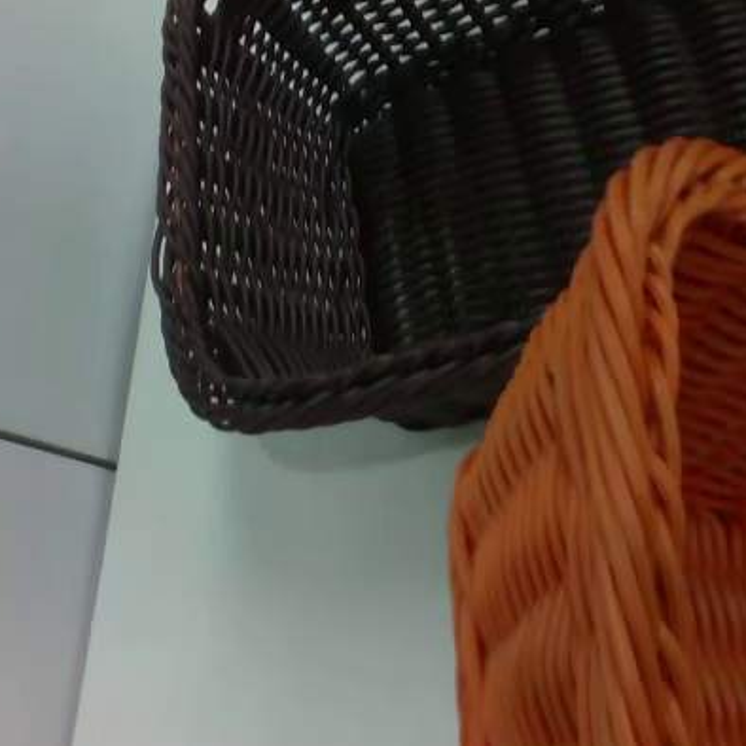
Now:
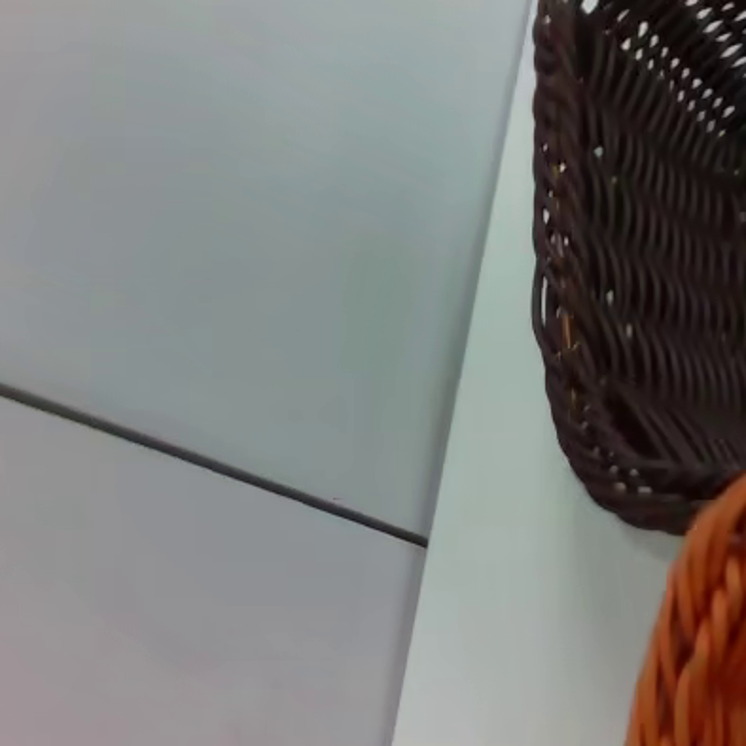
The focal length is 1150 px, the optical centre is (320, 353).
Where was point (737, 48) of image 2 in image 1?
[336, 45]
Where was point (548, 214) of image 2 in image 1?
[169, 185]
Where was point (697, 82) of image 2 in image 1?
[306, 72]
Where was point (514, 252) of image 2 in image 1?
hidden
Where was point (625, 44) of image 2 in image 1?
[241, 39]
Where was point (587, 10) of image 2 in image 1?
[209, 10]
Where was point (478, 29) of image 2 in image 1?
[143, 14]
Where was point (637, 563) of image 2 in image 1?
[266, 470]
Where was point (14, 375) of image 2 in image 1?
out of view
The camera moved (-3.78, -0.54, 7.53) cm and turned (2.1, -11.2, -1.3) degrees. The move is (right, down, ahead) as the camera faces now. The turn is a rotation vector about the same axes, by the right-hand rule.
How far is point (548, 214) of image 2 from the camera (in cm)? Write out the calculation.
Match in image 1: (169, 185)
Lens distortion: small
With the camera's turn undone = (169, 185) rotated by (-2.1, 11.2, 1.3) degrees = (398, 228)
Shift in x = 398 - 548 = -150 px
Pixels from centre = 398 - 320 = 78 px
Depth = (focal length · move right - pixels from centre · move ahead) / shift = (1150 · (-3.78) - 78 · 7.53) / (-150) = (-4347 - 587.34) / (-150) = -4934.34 / (-150) = 32.9 cm
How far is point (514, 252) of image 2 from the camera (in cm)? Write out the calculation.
Match in image 1: hidden, so can't triangulate
Estimated depth ≈ 47.0 cm
